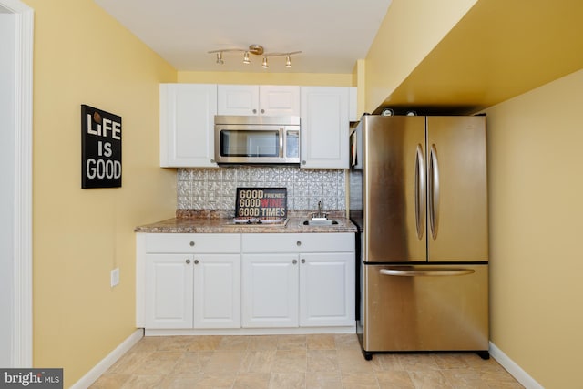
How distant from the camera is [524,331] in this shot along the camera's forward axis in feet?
6.04

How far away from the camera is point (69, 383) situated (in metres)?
1.68

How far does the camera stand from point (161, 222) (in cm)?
268

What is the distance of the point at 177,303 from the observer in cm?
237

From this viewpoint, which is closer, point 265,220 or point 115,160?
point 115,160

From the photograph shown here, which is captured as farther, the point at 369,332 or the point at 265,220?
the point at 265,220

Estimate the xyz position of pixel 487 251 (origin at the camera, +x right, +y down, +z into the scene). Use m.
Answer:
(1.39, 0.41, 2.06)

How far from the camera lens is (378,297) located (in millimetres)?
2084

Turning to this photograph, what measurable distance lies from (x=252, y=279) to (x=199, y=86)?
5.99 ft

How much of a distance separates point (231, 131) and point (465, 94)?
6.14 ft

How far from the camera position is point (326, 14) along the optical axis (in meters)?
2.01

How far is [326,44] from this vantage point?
241 cm

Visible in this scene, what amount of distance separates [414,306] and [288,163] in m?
1.56

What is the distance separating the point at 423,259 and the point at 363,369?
858mm

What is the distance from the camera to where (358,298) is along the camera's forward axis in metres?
2.42

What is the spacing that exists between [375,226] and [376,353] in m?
0.94

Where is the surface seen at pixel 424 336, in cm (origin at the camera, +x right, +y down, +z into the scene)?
(94, 101, 207)

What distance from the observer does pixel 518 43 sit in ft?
3.98

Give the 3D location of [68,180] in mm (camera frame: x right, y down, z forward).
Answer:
(-1270, -78, 1663)

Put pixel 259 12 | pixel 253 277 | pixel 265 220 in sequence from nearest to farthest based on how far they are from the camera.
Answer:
pixel 259 12 < pixel 253 277 < pixel 265 220

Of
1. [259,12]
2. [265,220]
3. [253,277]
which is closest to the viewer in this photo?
[259,12]

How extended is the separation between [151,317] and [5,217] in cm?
136
